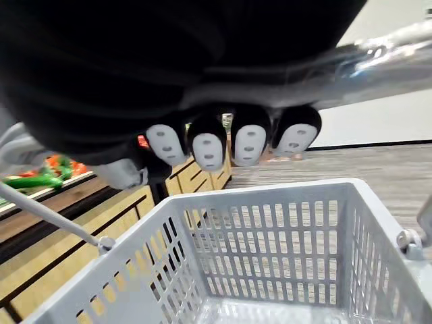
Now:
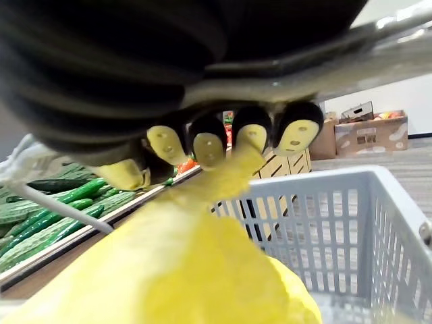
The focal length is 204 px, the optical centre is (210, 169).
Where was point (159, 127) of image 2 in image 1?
on the gripper
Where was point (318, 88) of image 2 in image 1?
on the gripper
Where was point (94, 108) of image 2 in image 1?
on the gripper
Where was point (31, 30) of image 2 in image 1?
on the gripper
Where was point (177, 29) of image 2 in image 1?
on the gripper
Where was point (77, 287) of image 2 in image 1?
out of view
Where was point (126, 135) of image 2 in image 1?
on the gripper
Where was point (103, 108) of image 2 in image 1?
on the gripper
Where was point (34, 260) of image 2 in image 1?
out of view
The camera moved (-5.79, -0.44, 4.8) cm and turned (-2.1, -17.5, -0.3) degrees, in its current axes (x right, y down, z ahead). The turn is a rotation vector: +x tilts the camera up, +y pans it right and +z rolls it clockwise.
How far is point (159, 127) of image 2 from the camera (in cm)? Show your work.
Same point in image 1: it moves with the camera, so can't triangulate
Estimated depth ~ 7.7 cm
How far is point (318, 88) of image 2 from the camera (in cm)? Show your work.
Same point in image 1: it moves with the camera, so can't triangulate
Estimated depth ~ 6.8 cm
